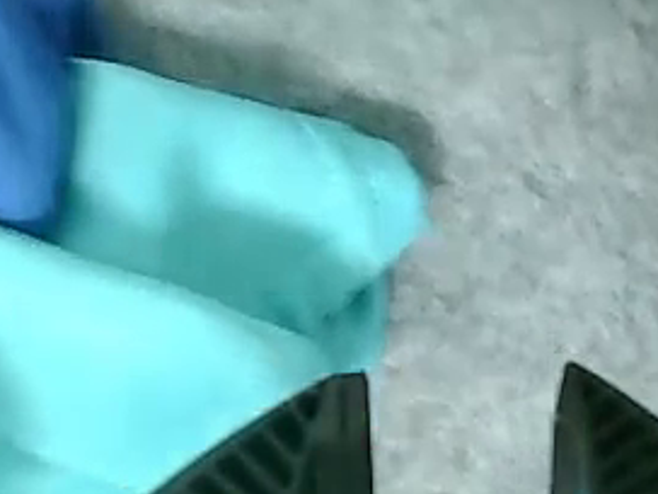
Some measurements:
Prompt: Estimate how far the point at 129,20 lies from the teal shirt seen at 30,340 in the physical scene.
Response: 0.077 m.

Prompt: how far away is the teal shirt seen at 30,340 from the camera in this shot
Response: 0.208 m.

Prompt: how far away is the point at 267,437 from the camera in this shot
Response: 0.120 m.

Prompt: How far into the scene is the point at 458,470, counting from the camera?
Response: 0.255 m.

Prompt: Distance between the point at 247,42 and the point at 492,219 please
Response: 0.066 m.

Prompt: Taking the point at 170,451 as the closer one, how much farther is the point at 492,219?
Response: 0.037 m.

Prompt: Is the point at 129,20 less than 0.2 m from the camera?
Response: No.

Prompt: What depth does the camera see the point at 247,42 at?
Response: 0.241 m.

